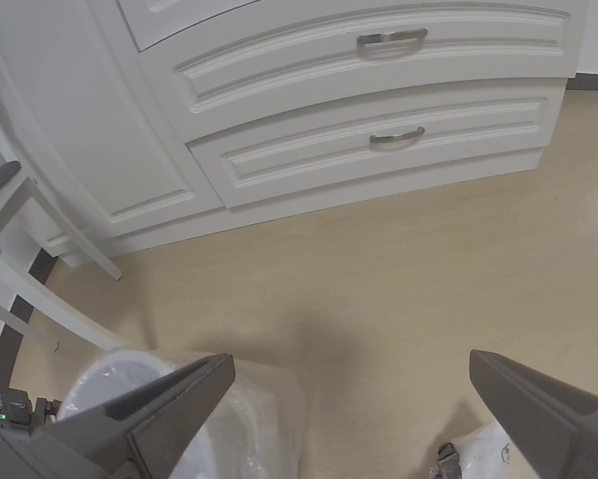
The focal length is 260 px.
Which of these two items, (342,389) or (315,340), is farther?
(315,340)

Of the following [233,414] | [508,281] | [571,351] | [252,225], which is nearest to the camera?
[233,414]

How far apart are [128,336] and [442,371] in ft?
2.197

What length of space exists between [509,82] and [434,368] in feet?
1.724

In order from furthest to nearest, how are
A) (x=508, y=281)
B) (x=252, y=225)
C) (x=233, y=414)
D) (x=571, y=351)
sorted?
(x=252, y=225) > (x=508, y=281) > (x=571, y=351) > (x=233, y=414)

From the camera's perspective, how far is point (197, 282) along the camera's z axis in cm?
59.8

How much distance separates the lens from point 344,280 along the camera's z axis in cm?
47.9

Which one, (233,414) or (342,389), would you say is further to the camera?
(342,389)

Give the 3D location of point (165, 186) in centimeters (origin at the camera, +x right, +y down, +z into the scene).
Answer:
(-30.9, -11.6, 56.1)

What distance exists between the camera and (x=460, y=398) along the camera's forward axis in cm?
28.7

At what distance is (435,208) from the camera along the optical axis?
1.694 ft

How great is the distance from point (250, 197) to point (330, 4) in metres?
0.407

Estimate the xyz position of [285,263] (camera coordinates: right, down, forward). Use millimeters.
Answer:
(-30, 51, 553)

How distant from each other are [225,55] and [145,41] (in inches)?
5.71

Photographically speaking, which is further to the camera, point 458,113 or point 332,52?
point 458,113

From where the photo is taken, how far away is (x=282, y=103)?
0.403m

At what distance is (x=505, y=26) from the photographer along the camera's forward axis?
0.823 ft

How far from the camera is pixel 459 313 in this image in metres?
0.364

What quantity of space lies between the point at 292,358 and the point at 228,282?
234 mm

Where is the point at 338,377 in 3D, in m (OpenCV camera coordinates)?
(0.056, 0.215, 0.372)

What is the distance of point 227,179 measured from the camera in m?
0.543

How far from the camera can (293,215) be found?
25.16 inches

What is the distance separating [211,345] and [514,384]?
51.2cm
